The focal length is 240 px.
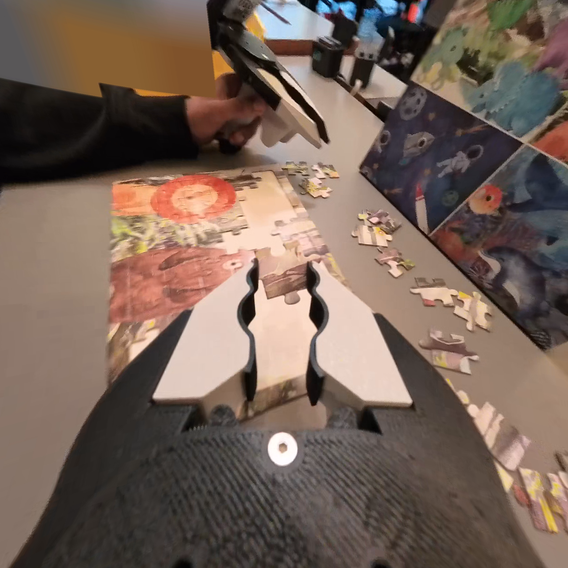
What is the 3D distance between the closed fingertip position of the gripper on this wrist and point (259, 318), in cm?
7.9

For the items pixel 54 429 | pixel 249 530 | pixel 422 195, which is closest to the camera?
pixel 249 530

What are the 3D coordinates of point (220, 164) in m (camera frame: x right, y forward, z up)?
(-0.089, 0.337, 0.169)

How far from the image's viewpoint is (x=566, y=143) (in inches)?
7.54

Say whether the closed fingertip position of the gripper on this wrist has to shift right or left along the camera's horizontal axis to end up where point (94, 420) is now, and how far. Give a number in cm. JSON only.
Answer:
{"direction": "left", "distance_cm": 4.6}

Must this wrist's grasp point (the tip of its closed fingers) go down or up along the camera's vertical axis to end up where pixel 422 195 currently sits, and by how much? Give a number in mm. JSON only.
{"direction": "up", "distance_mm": 92}

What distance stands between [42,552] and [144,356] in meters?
0.041

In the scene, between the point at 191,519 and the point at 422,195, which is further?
the point at 422,195

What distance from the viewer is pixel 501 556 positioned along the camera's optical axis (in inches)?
1.48

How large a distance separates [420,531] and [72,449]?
0.071 m

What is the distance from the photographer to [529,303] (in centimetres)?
22.1

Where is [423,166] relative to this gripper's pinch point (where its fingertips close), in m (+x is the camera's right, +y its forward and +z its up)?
(0.165, 0.130, 0.125)

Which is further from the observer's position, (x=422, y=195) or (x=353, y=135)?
(x=353, y=135)

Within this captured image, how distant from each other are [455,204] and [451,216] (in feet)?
0.042

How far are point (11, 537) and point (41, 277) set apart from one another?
7.22 inches

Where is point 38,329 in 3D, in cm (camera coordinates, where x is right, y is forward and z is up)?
(-19.7, 19.1, -3.6)

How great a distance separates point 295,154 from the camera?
1.211ft

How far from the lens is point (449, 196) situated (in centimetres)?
26.5

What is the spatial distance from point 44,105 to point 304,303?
36.1 centimetres

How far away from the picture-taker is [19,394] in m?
0.166

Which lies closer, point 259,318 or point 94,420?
point 94,420

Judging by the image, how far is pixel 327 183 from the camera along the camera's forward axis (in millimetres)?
336

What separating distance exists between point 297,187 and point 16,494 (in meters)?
0.361

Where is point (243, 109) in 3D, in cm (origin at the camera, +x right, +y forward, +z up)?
(-4.8, 28.4, 20.8)

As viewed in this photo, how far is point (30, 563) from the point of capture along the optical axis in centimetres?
3.9

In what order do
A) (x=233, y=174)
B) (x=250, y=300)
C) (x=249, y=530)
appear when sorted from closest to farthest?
1. (x=249, y=530)
2. (x=250, y=300)
3. (x=233, y=174)

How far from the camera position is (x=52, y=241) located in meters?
0.240
